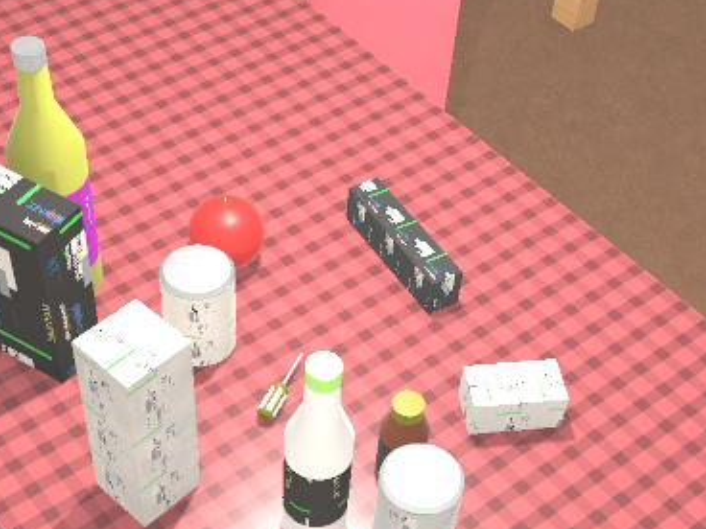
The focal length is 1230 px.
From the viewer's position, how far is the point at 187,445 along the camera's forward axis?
110.0cm

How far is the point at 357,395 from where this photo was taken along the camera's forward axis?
4.091 ft

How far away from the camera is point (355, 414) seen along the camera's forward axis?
123.0 cm

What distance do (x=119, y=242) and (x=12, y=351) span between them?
0.194 meters

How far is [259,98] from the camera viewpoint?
1572mm

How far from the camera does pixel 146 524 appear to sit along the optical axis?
112.1cm

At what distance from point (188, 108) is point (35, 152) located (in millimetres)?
401

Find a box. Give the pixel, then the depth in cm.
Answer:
[513, 395], 119.9 cm

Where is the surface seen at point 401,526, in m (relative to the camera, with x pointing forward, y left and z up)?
(1.047, -0.042, -0.225)

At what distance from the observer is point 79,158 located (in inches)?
47.20

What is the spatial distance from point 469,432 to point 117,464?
35.1 cm

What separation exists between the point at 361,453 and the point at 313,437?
198 millimetres

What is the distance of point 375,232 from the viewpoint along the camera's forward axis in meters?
1.374

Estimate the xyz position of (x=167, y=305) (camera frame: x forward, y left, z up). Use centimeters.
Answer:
(120.9, 18.2, -4.1)

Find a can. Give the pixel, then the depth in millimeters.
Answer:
(417, 508), 1027 millimeters

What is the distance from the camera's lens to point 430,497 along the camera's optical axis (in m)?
1.034
